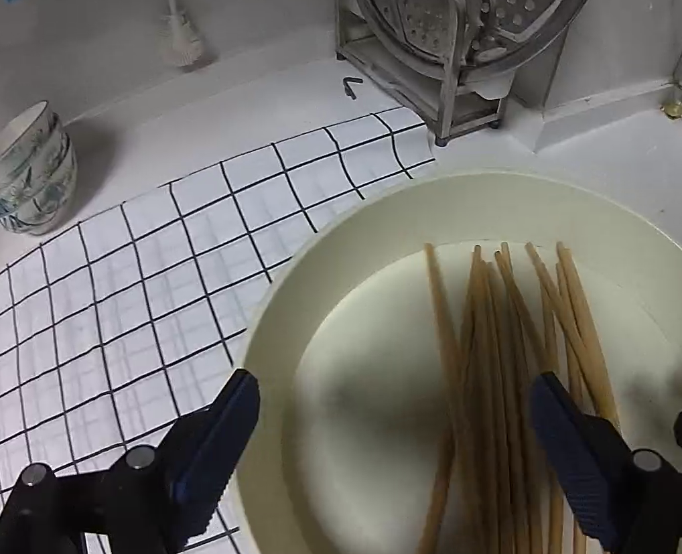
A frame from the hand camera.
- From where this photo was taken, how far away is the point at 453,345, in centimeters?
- That's 23.0cm.
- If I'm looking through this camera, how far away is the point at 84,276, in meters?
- 0.298m, roughly.
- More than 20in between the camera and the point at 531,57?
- no
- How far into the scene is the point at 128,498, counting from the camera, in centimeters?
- It's 6.5cm away.
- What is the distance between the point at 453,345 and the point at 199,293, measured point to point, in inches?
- It comes to 7.1in.
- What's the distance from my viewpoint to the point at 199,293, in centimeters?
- It's roughly 28.8cm from the lens.
